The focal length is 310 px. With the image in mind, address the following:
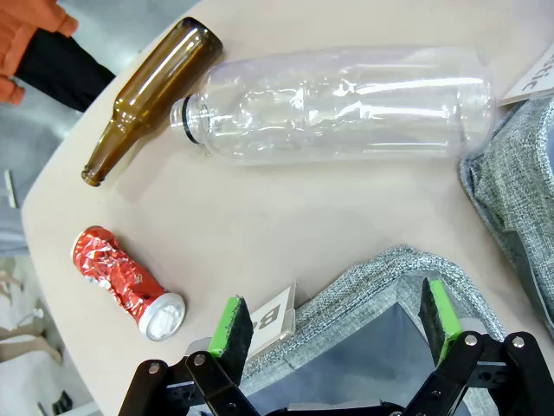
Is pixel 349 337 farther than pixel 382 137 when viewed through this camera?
Yes

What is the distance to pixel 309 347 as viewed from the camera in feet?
0.747

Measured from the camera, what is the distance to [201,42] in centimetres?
25.1

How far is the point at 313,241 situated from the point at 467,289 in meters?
0.129

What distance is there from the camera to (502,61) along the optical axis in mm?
213

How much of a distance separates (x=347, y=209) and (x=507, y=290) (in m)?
0.151

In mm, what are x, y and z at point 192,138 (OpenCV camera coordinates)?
(-65, -57, 231)

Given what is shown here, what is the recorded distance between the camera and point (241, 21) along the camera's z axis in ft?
0.948

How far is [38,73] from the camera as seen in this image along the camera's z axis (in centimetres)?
79.5

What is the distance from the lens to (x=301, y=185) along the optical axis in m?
0.253

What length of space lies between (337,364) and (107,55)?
5.915 ft

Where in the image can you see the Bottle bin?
(372,275)

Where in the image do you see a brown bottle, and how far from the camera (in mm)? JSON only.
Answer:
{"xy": [152, 96], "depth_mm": 262}

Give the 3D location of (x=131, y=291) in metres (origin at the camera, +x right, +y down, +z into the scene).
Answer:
(-0.129, 0.070, 0.252)

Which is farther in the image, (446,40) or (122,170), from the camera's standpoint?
(122,170)

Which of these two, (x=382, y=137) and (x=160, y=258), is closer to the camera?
(x=382, y=137)

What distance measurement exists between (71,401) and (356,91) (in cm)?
221.9

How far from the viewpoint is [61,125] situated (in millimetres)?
1644

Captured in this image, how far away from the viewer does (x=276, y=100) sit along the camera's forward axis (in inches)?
7.76

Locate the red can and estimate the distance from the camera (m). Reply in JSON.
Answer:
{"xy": [127, 282], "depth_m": 0.256}
